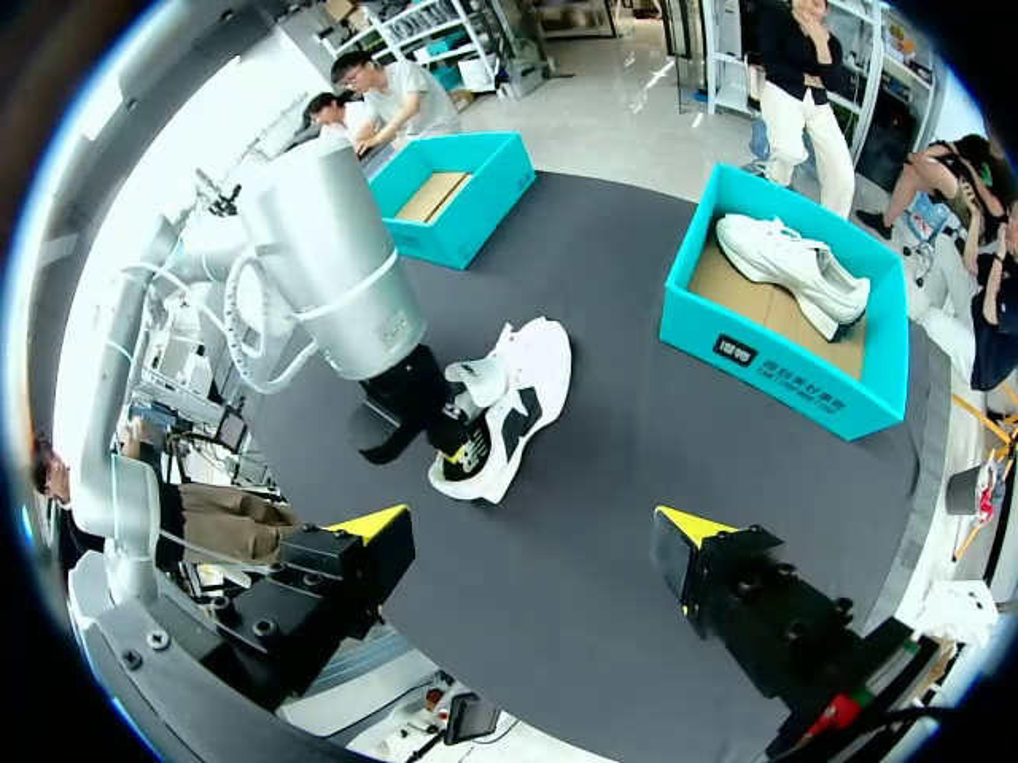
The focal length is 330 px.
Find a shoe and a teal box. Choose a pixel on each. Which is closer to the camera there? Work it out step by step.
Shoe: at (535, 356), depth ≈ 47.1 cm
Teal box: at (493, 158), depth ≈ 52.9 cm
Compare the depths: 47.1 < 52.9
Closer to the camera: shoe
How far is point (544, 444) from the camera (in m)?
0.484
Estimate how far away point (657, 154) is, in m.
1.603
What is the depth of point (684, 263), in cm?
37.7
